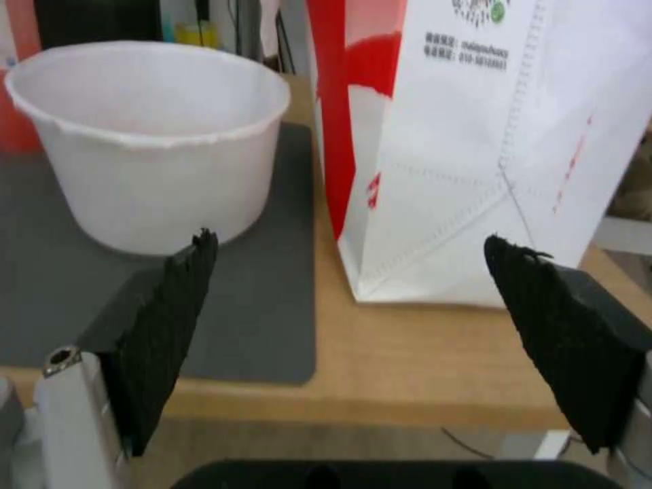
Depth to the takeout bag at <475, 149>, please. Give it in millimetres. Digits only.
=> 233
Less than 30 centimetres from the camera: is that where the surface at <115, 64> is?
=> No
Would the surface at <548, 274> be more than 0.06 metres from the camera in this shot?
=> Yes
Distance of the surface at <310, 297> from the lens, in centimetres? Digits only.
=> 28.9
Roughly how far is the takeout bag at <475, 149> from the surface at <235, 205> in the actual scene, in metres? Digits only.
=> 0.196
